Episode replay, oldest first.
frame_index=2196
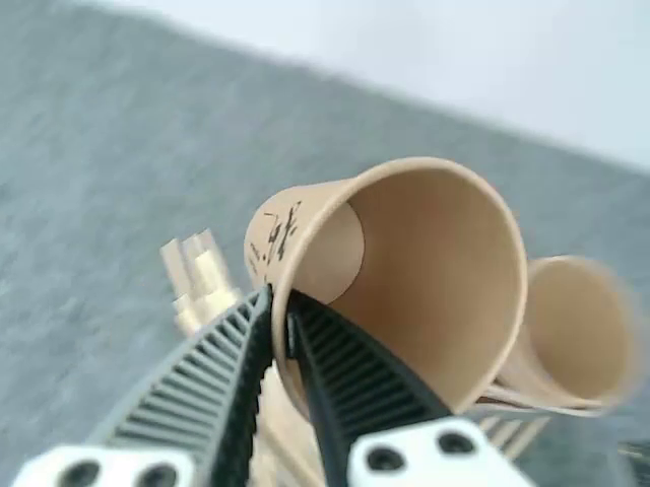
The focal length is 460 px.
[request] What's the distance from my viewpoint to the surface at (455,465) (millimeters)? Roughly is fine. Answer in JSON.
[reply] {"estimate_mm": 72}
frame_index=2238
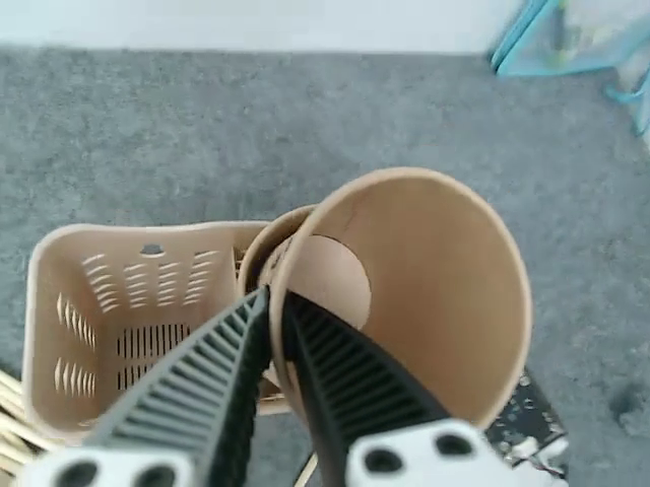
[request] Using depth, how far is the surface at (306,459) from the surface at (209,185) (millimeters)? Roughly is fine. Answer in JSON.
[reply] {"estimate_mm": 225}
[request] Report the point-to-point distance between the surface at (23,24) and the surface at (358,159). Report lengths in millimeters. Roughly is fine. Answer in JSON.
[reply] {"estimate_mm": 290}
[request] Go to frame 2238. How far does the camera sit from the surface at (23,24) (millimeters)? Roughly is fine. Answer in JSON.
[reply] {"estimate_mm": 357}
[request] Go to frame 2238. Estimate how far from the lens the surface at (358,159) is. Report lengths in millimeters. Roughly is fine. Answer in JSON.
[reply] {"estimate_mm": 431}
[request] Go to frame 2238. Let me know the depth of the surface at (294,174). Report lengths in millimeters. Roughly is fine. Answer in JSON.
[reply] {"estimate_mm": 409}
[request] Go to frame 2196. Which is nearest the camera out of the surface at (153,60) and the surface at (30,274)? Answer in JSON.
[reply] {"estimate": "surface at (30,274)"}
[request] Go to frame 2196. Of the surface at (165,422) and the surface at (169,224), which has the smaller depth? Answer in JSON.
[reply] {"estimate": "surface at (165,422)"}
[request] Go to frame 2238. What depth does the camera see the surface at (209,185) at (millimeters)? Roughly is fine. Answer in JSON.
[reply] {"estimate_mm": 381}
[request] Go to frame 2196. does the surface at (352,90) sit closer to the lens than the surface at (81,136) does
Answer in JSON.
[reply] {"estimate": false}
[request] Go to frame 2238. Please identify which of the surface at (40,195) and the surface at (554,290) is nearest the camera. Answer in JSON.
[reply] {"estimate": "surface at (40,195)"}
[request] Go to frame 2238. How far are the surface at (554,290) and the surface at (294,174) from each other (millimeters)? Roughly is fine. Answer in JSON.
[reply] {"estimate_mm": 282}
